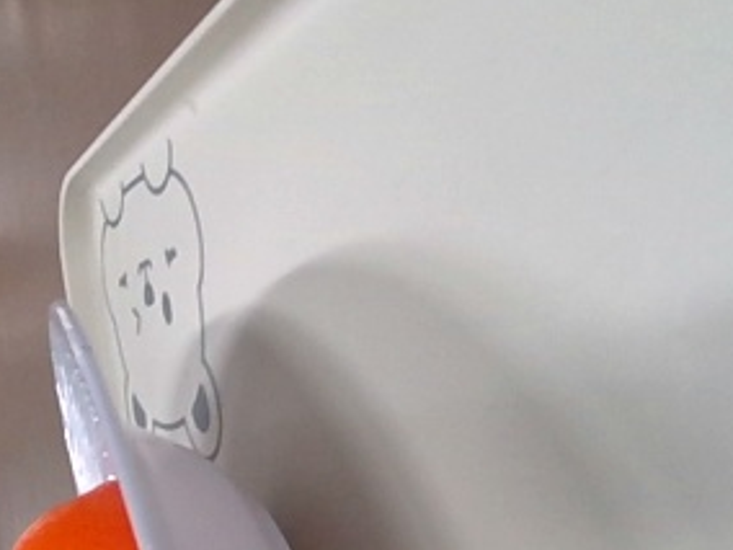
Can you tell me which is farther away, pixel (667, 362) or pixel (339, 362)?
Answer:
pixel (339, 362)
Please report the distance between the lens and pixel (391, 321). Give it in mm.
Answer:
205 millimetres
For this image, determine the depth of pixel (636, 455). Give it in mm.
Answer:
147 millimetres
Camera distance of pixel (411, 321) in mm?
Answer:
199 millimetres
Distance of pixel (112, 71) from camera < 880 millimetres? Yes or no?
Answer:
yes
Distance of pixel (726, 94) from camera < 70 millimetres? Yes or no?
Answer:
no
